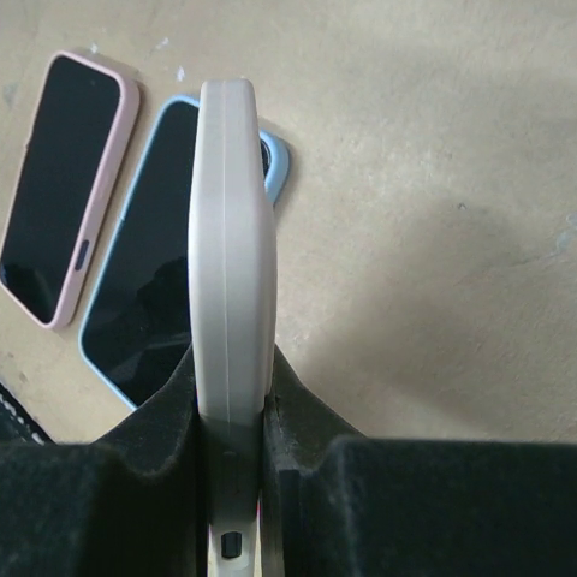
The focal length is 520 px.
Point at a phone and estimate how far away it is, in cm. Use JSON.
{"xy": [84, 117], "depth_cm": 27.8}
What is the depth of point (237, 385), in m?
0.087
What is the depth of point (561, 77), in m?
0.165
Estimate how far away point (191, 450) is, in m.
0.080
